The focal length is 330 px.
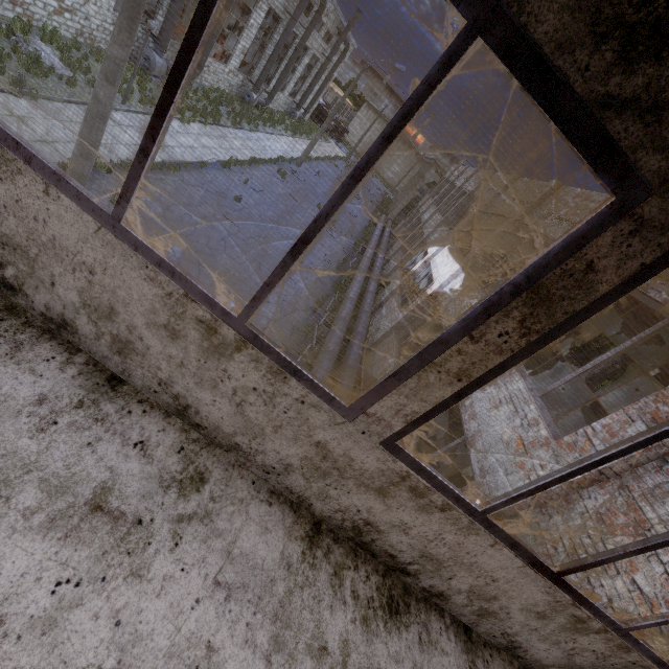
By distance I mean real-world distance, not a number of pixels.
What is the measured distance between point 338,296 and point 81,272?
14.8 metres

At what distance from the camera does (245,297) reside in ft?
37.9

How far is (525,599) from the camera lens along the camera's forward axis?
7.36 feet

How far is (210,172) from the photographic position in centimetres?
1616

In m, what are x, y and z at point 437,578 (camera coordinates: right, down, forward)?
(0.72, 1.70, 2.32)

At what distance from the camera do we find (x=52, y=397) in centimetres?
170

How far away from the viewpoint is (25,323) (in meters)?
1.83

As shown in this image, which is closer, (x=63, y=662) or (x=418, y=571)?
(x=63, y=662)

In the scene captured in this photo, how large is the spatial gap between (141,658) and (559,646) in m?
2.81

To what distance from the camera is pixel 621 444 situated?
5.26ft

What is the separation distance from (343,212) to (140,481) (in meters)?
29.4

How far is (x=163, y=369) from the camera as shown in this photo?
1895mm

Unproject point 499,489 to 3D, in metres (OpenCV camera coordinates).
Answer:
(2.28, 2.15, 4.62)

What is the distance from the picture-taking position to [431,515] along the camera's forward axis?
6.68 feet

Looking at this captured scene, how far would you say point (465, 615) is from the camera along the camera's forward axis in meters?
2.47

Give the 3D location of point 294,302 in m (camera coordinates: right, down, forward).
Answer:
(-1.63, -1.29, 13.54)

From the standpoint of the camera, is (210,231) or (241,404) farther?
(210,231)

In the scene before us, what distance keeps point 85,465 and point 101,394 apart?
0.40 metres

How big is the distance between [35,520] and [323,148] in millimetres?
49607

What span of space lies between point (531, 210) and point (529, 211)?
0.20ft

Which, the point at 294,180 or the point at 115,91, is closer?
the point at 115,91

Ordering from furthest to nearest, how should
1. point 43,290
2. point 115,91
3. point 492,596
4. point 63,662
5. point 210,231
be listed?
point 210,231, point 115,91, point 492,596, point 43,290, point 63,662

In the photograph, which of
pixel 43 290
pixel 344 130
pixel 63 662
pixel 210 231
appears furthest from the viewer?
pixel 344 130
